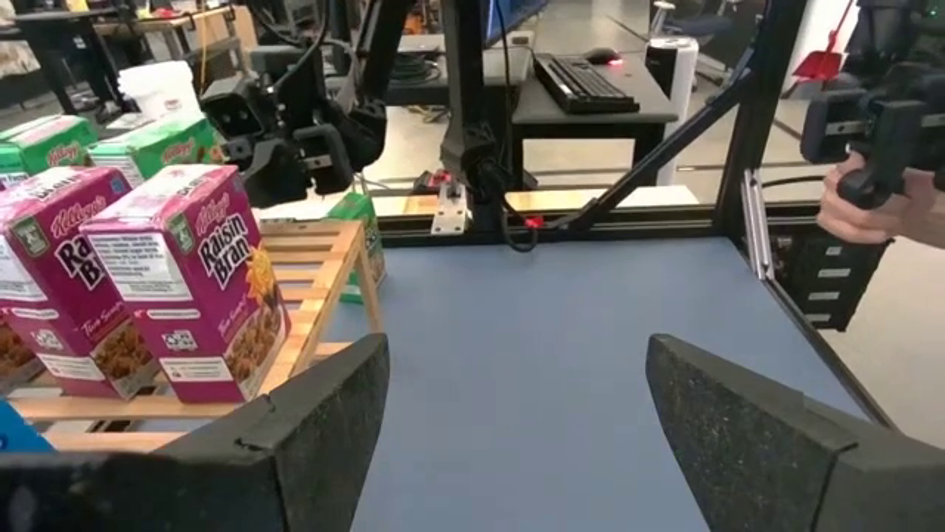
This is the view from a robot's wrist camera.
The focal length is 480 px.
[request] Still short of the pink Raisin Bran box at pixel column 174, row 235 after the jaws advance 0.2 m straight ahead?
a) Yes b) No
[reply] b) No
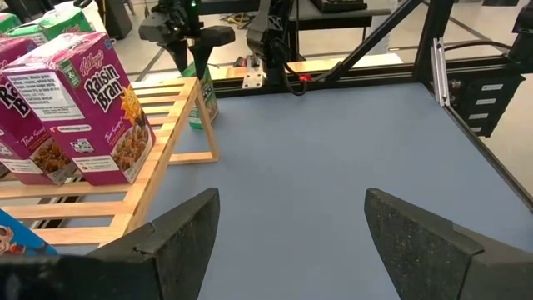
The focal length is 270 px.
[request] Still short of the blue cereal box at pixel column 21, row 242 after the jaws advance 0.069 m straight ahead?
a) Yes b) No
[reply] b) No
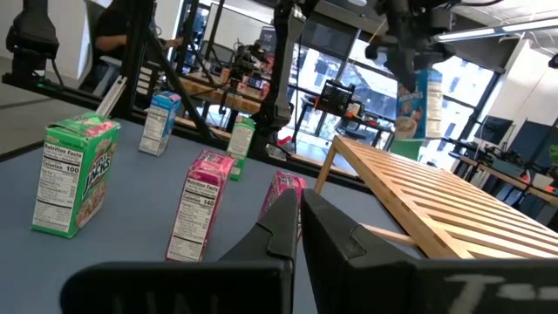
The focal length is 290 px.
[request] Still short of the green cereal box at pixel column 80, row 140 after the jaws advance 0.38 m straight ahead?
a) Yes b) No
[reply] b) No
